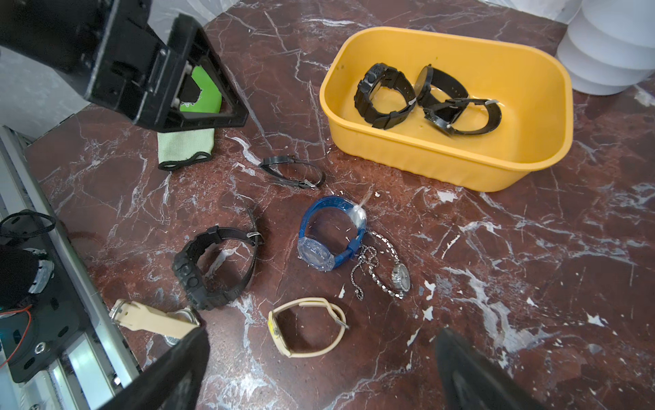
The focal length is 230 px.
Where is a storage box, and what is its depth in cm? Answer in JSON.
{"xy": [508, 73], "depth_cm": 28.0}
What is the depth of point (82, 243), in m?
0.29
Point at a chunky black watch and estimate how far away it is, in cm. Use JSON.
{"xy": [383, 76], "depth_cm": 30.2}
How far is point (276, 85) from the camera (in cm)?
37.3
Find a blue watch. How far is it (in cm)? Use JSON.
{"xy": [315, 252], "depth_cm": 21.9}
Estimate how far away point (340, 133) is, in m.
0.26
